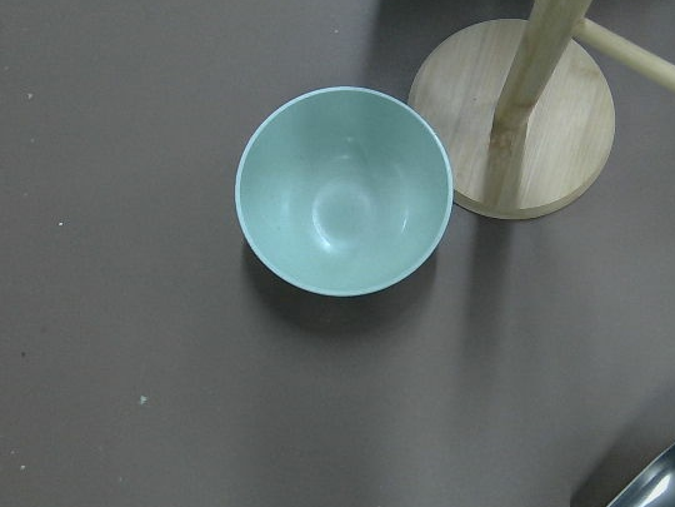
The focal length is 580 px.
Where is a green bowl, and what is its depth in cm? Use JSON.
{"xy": [345, 178], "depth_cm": 40.0}
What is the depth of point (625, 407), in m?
0.390
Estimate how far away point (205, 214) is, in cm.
41.0
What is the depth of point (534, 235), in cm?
40.9
